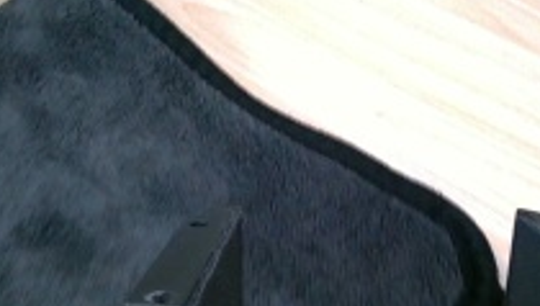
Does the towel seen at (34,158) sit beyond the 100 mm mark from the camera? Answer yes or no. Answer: Yes.
